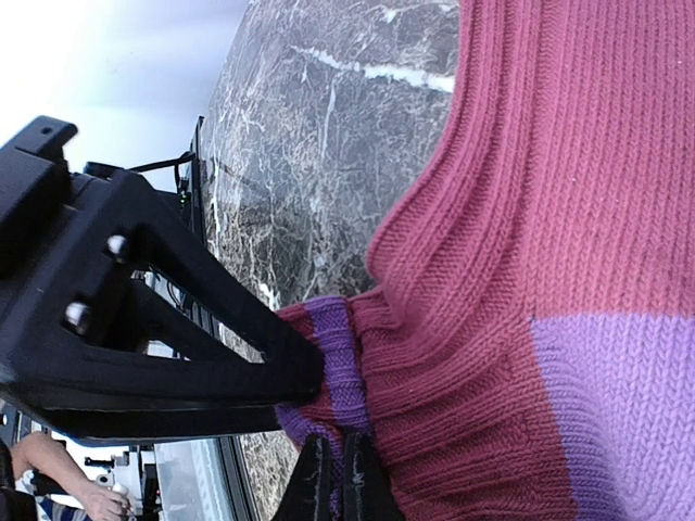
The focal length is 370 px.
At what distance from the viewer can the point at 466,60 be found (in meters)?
0.08

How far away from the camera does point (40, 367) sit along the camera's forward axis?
0.06 metres

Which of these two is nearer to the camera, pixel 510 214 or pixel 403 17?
pixel 510 214

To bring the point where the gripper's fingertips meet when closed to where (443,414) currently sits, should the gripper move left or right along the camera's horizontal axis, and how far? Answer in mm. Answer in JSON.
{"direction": "right", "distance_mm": 22}

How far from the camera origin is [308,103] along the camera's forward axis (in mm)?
170

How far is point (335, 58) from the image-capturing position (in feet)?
0.50

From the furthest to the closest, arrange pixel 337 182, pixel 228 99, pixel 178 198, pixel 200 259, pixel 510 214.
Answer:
pixel 178 198 > pixel 228 99 > pixel 337 182 > pixel 200 259 > pixel 510 214

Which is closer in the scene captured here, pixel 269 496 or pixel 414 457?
pixel 414 457

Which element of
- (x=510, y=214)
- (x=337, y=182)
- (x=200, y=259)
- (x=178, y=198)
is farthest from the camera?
(x=178, y=198)

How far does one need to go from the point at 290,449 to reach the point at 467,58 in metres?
0.15

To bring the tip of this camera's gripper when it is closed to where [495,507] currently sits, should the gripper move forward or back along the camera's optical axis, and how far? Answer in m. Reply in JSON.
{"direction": "back", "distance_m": 0.033}

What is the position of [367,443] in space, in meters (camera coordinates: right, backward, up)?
(0.008, -0.085, -0.045)

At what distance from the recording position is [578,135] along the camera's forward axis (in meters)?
0.05

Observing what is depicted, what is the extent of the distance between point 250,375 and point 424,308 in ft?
0.15

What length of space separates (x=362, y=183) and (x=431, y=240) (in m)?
0.05

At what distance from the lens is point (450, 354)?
72 mm

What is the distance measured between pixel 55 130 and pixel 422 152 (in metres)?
0.10

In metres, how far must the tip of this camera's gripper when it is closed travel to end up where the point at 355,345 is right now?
0.03

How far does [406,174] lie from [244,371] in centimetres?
7.0

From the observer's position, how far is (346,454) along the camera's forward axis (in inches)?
3.22

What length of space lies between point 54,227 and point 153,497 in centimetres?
79.8

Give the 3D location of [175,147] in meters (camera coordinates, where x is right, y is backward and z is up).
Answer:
(-0.264, -0.547, 0.185)

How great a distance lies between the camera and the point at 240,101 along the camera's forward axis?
29.3 centimetres

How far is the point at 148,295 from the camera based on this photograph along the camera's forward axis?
0.12m

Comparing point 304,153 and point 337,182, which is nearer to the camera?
point 337,182

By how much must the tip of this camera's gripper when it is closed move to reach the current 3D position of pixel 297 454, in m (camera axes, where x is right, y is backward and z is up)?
(-0.017, -0.044, -0.027)

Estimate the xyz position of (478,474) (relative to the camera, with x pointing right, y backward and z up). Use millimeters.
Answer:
(29, -64, -44)
